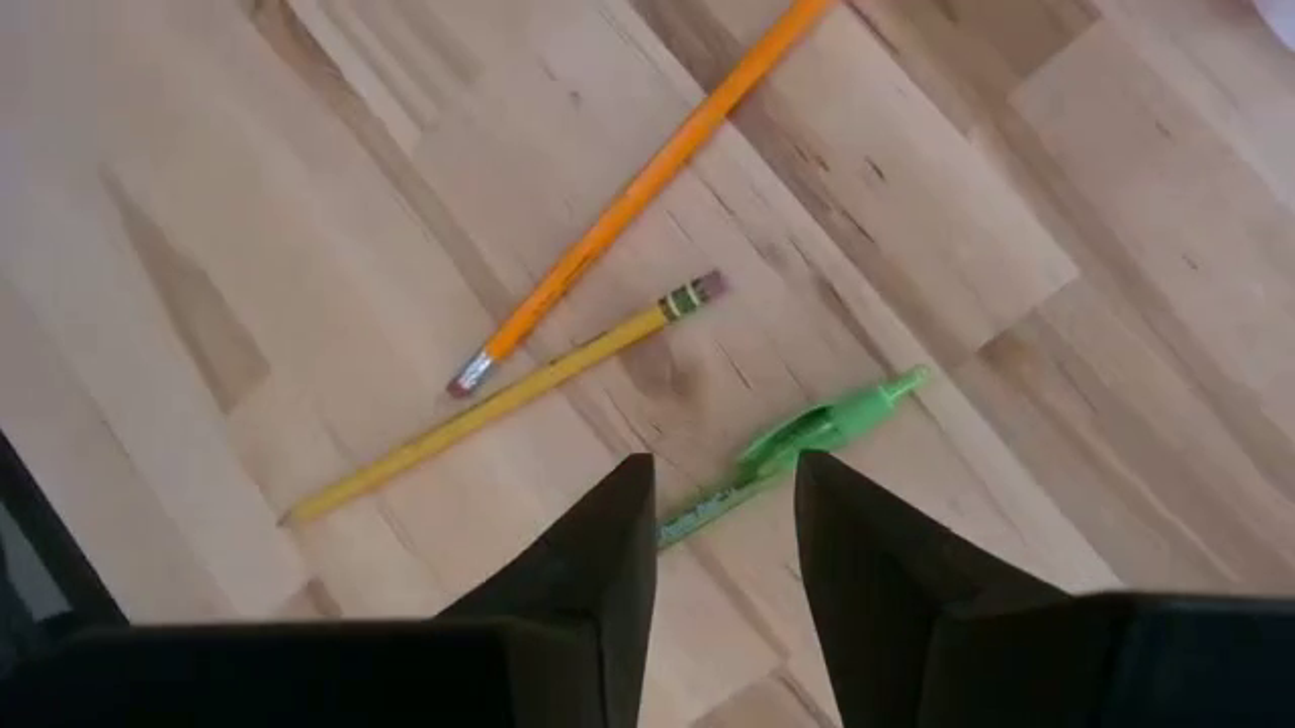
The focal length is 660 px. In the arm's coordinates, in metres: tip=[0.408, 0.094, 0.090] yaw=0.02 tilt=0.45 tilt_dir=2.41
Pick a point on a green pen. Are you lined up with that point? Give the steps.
Green pen: at (846, 417)
Where the gripper would land: (796, 410)
Error right in the image ≈ 0.015 m
Error up in the image ≈ 0.000 m
Image right, in the arm's axes = (cos(yaw), sin(yaw)) = (cos(0.02), sin(0.02)) = (1.000, 0.020)
Image up, in the arm's axes = (-sin(yaw), cos(yaw)) = (-0.020, 1.000)
Move = error right × image right + error up × image up = 0.015 × (1.000, 0.020) + 0.000 × (-0.020, 1.000) = (0.015, 0.000) m
Target = tip + move = (0.408, 0.094) + (0.015, 0.000) = (0.423, 0.094) m
Length of the move = √(0.015² + 0.000²) = 0.015 m
Lined up (within 0.02 m)? 0.015 < 0.02, so yes
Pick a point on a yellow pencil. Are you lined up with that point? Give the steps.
Yellow pencil: at (691, 296)
Where the gripper would land: (796, 410)
Error right in the image ≈ -0.030 m
Error up in the image ≈ 0.034 m
Image right, in the arm's axes = (cos(yaw), sin(yaw)) = (cos(0.02), sin(0.02)) = (1.000, 0.020)
Image up, in the arm's axes = (-sin(yaw), cos(yaw)) = (-0.020, 1.000)
Move = error right × image right + error up × image up = -0.030 × (1.000, 0.020) + 0.034 × (-0.020, 1.000) = (-0.031, 0.033) m
Target = tip + move = (0.408, 0.094) + (-0.031, 0.033) = (0.377, 0.127) m
Length of the move = √((-0.031)² + 0.033²) = 0.045 m
Lined up (within 0.02 m)? 0.045 ≥ 0.02, so no
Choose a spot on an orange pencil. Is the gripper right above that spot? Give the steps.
Orange pencil: at (703, 128)
Where the gripper would land: (796, 410)
Error right in the image ≈ -0.027 m
Error up in the image ≈ 0.083 m
Image right, in the arm's axes = (cos(yaw), sin(yaw)) = (cos(0.02), sin(0.02)) = (1.000, 0.020)
Image up, in the arm's axes = (-sin(yaw), cos(yaw)) = (-0.020, 1.000)
Move = error right × image right + error up × image up = -0.027 × (1.000, 0.020) + 0.083 × (-0.020, 1.000) = (-0.029, 0.082) m
Target = tip + move = (0.408, 0.094) + (-0.029, 0.082) = (0.379, 0.176) m
Length of the move = √((-0.029)² + 0.082²) = 0.087 m
Lined up (within 0.02 m)? 0.087 ≥ 0.02, so no
